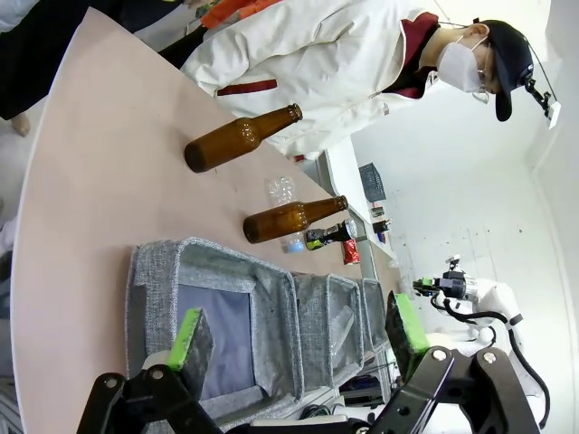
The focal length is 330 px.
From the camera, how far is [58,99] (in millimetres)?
293

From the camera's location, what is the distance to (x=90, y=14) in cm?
34.4

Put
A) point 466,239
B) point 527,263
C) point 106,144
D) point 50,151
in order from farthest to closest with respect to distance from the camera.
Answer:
point 466,239 > point 527,263 > point 106,144 > point 50,151

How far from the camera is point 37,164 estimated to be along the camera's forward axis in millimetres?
262

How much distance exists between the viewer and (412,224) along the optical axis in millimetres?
3677

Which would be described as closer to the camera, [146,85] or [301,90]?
[146,85]

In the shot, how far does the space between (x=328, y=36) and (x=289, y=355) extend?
24.78 inches

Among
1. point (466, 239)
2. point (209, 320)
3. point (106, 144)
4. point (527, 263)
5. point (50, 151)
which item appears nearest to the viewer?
point (50, 151)

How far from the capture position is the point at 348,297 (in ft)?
2.775

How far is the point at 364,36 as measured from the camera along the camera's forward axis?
24.05 inches

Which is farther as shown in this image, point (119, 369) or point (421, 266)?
point (421, 266)

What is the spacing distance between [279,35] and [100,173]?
473 millimetres

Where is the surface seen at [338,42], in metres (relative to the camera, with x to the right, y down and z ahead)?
(0.105, -0.387, 0.626)

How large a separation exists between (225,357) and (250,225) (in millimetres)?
243

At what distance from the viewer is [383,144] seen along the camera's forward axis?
10.073 ft

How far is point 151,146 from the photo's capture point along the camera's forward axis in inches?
16.95

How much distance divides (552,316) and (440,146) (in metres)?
2.180

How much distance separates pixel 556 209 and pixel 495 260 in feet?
2.986

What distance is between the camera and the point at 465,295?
3.238ft

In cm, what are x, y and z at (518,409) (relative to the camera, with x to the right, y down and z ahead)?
(6.3, 5.2, 6.3)

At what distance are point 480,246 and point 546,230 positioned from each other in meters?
0.815

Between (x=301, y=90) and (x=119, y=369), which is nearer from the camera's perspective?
(x=119, y=369)

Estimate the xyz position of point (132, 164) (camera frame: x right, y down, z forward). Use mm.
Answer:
(-206, -76, 391)
